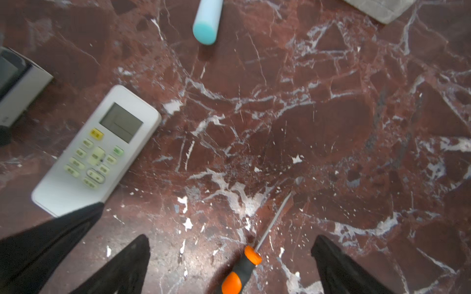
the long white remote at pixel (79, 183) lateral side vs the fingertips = Left
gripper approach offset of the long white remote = 7.1 cm
